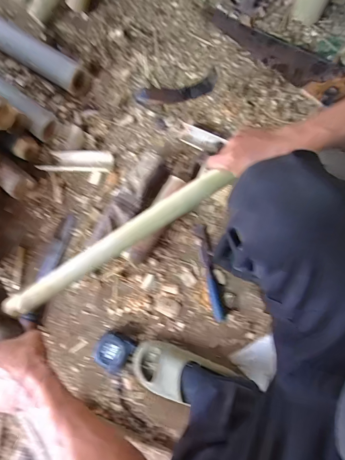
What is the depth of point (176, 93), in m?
0.80
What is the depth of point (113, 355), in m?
0.70
